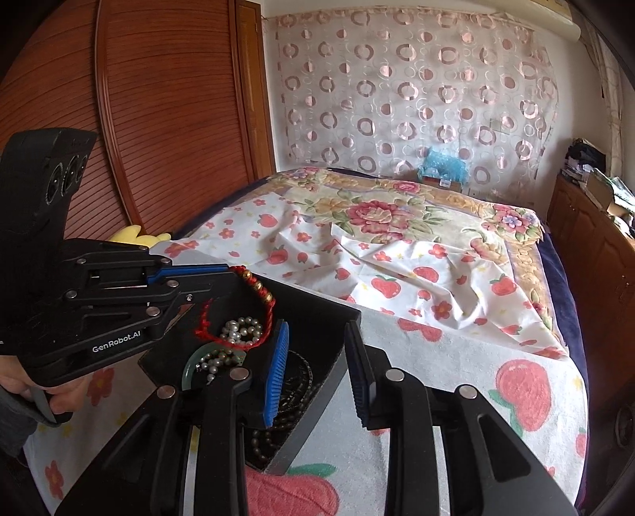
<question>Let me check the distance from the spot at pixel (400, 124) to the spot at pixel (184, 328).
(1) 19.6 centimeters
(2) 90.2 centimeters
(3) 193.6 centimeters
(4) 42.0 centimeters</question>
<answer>(3)</answer>
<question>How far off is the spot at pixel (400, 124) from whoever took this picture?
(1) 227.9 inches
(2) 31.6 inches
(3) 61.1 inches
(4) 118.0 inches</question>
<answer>(3)</answer>
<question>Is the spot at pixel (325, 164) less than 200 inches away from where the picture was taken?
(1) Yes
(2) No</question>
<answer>(1)</answer>
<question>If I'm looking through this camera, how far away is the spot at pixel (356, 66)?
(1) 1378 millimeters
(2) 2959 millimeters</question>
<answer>(1)</answer>
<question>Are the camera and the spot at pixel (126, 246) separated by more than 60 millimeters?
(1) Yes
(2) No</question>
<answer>(1)</answer>
